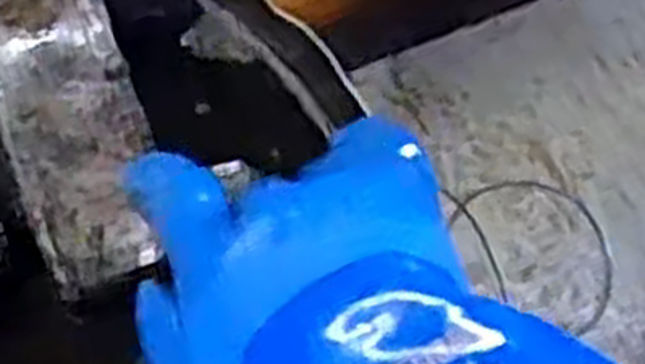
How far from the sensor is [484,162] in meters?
0.929

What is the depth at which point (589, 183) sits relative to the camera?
930 mm

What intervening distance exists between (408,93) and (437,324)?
0.596m

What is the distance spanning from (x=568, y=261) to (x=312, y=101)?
1.310 ft

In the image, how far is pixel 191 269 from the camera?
1.370 feet

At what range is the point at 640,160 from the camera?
0.943 metres

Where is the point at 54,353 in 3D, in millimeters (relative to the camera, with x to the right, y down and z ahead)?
(-150, 96, 677)

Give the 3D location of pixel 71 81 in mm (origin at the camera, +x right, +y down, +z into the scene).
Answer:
(-106, -42, 510)

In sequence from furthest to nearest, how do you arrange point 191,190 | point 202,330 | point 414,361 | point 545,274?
point 545,274 > point 191,190 > point 202,330 > point 414,361

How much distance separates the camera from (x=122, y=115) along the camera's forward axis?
0.504 m

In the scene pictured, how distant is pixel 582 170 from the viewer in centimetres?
93.2

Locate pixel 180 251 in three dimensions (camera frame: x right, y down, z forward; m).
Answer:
(-0.050, 0.024, 0.427)

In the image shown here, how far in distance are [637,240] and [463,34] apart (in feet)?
0.663

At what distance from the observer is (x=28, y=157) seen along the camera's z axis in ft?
1.651

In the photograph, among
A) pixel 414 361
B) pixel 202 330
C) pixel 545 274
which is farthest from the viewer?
pixel 545 274

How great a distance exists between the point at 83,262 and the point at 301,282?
0.146 meters

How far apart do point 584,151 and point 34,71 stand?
533 mm

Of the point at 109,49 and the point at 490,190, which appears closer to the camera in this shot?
the point at 109,49

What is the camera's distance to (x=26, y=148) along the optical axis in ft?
1.653

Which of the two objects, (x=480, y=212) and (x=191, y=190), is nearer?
(x=191, y=190)

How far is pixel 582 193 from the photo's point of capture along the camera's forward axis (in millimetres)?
926

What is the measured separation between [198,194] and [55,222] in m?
0.089
